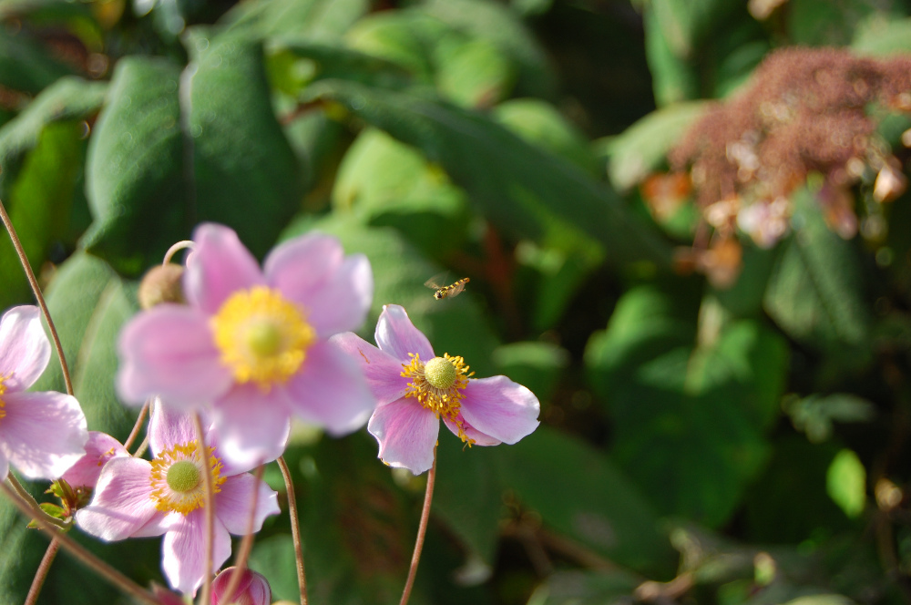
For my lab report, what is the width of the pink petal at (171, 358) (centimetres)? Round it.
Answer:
2 centimetres.
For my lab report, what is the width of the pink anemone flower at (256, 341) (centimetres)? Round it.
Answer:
5 centimetres.
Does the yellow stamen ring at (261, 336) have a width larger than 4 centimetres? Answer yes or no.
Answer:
No.
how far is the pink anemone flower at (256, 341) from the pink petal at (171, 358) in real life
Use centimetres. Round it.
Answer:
2 centimetres.
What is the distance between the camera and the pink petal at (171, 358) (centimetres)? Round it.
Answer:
20 centimetres.
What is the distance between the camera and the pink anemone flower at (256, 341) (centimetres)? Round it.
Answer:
20 centimetres.
